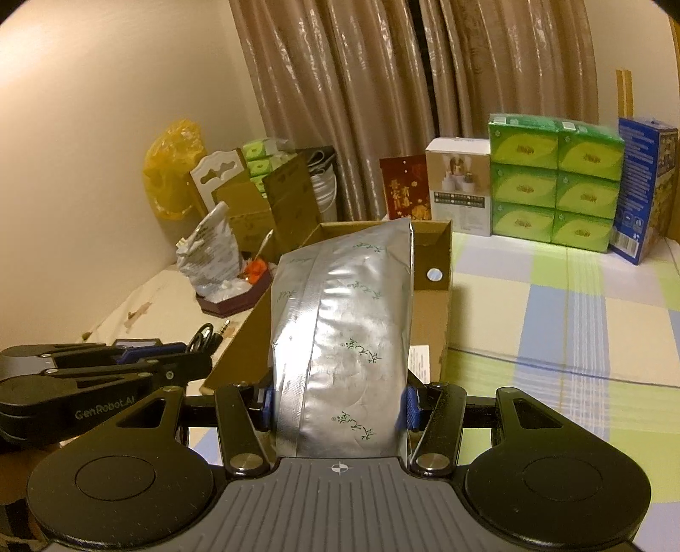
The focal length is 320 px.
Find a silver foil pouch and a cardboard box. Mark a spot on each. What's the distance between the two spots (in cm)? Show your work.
Silver foil pouch: at (341, 294), depth: about 11.7 cm
Cardboard box: at (459, 167), depth: about 54.4 cm
Difference across the image: about 33.9 cm
Depth difference = 54.4 - 11.7 = 42.7 cm
Distance = sqrt(difference across the image^2 + depth difference^2) = sqrt(33.9^2 + 42.7^2) = 54.5 cm
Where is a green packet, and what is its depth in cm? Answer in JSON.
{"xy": [525, 140], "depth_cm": 43.9}
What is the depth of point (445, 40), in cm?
100.3
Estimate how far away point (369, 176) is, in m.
1.63
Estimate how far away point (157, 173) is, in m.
1.24
